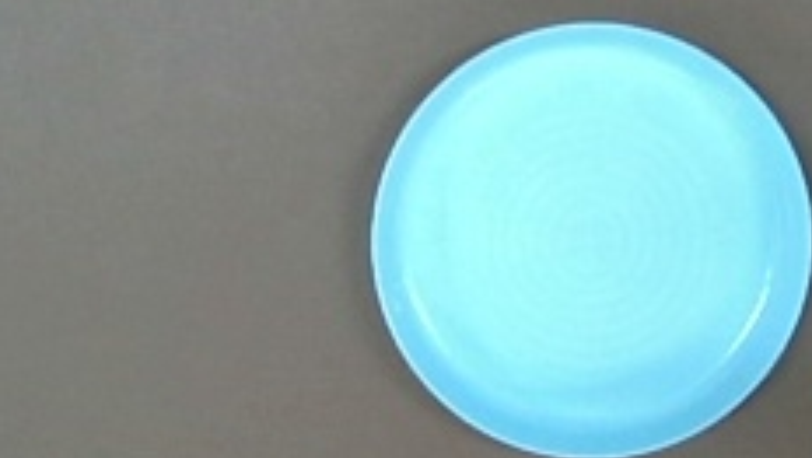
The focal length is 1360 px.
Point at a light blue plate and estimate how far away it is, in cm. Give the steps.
Pixel: (589, 232)
Endpoints: (372, 242), (810, 242)
Size in the image = 810 - 372 = 438 px
Real size ≈ 18.6 cm
Distance from the camera = focal length × real size / size in the image = 1360 × 18.6 / 438 = 57.8 cm
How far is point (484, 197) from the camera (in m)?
0.584
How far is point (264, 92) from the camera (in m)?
0.587
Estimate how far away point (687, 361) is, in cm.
58.9
